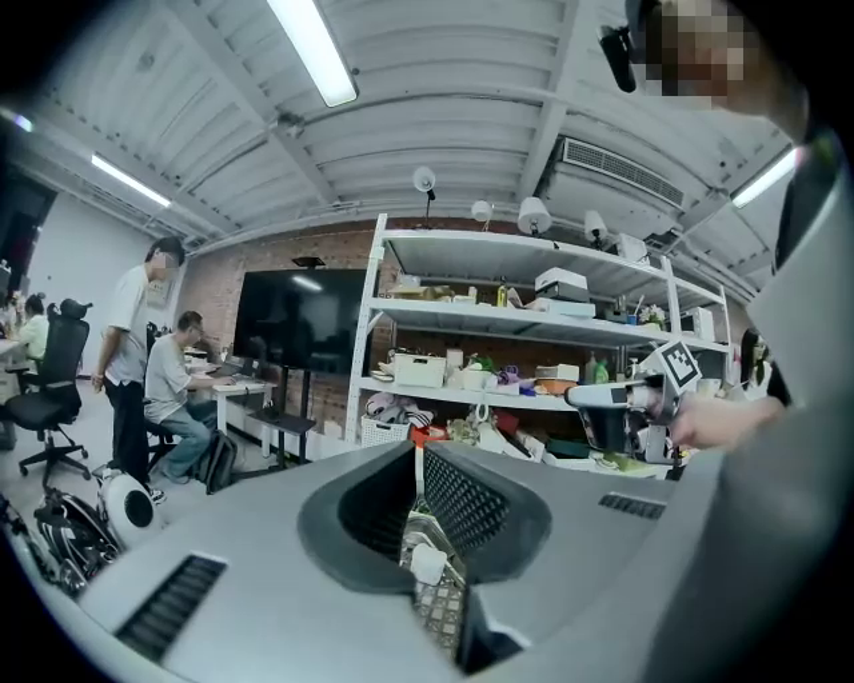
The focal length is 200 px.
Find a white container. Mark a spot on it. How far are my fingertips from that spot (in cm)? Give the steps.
Where the fingertips would meet: pixel (436, 434), depth ≈ 11.0 cm
White container: pixel (414, 371), depth ≈ 92.9 cm
Ahead = object depth − fingertip depth = 92.9 − 11.0 = 81.9 cm
Right of the fingertips ≈ -4.7 cm
Down from the fingertips ≈ 8.5 cm
Straight-line distance = √(ahead² + right² + down²) = √(81.9² + (-4.7)² + 8.5²) = 82.5 cm
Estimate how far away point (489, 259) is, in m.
1.208
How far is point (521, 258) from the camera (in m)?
1.109
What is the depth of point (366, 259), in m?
1.795
